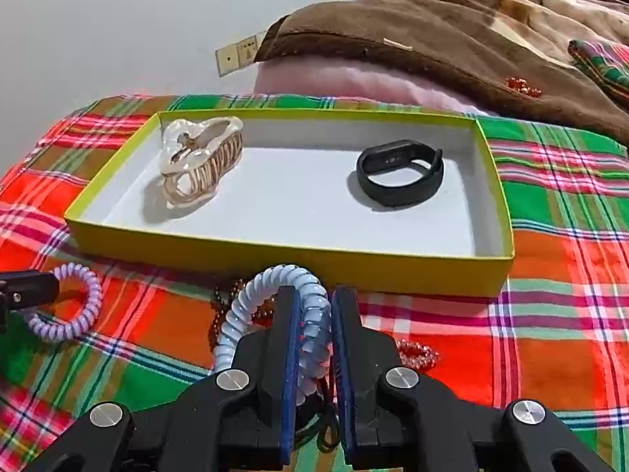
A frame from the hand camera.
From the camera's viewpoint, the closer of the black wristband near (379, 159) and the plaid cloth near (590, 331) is the plaid cloth.
